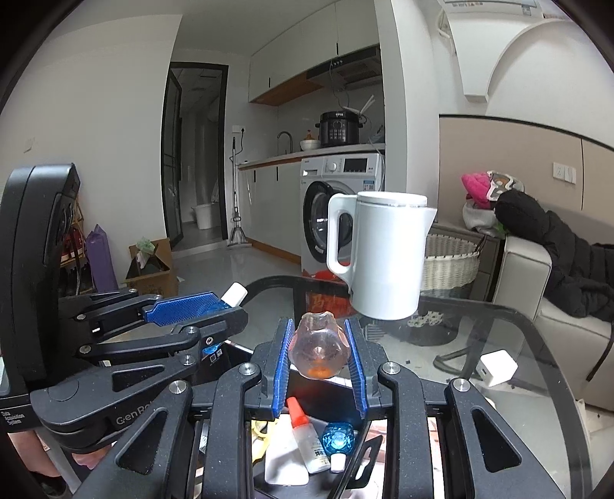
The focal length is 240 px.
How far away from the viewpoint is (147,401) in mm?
60

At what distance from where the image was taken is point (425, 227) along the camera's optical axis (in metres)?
0.380

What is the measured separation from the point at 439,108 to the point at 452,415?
1.781m

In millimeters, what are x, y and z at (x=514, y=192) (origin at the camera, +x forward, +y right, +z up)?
(705, 839, 317)

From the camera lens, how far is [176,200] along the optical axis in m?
2.444

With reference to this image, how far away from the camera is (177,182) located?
2419 millimetres

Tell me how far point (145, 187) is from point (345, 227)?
1417 millimetres

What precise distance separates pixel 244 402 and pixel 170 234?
2801 mm

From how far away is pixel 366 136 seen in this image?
145.7 cm

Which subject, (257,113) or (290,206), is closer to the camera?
(290,206)

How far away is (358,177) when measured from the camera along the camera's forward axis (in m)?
1.170

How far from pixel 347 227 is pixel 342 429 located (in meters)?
1.161

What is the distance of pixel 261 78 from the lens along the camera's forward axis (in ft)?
6.101

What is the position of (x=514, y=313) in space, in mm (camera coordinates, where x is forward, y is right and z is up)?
(397, 454, -108)

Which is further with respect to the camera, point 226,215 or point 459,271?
point 226,215

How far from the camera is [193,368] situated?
0.086 m

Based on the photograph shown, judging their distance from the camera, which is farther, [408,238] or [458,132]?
[458,132]

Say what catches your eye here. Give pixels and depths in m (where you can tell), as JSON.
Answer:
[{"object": "glass counter", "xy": [537, 422]}, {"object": "small white charger cube", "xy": [499, 366], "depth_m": 0.236}, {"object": "faceted blue bottle", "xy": [337, 441], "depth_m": 0.178}]
